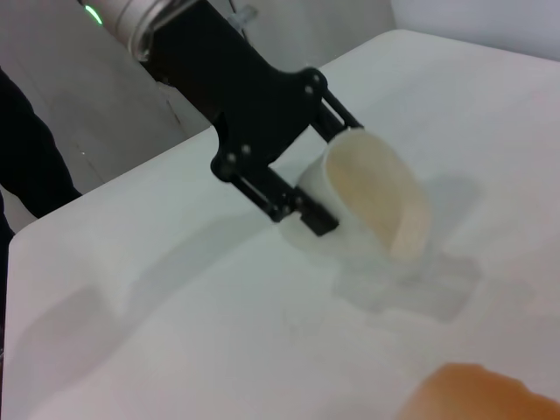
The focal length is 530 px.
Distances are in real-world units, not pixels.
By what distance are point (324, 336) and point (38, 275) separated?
1.140 feet

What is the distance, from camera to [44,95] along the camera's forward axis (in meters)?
1.389

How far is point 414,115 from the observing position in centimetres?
56.2

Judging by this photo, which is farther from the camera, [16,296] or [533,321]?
[16,296]

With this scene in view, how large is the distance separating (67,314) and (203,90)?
0.309 metres

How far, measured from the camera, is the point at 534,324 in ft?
1.048

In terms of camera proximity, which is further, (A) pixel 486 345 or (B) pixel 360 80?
(B) pixel 360 80

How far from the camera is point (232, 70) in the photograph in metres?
0.273

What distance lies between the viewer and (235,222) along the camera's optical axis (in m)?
0.514

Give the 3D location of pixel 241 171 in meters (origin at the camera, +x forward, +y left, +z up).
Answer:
(0.284, 0.024, 0.022)

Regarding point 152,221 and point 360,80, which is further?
point 360,80

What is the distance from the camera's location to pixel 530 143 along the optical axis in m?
0.457

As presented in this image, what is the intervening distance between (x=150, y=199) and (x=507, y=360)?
431 millimetres

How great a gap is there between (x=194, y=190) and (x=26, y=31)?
3.196 ft

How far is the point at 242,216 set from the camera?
0.518 meters

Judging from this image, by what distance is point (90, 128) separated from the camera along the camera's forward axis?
145.5 cm

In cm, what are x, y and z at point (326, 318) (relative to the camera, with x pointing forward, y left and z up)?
(37.7, -2.9, -7.7)
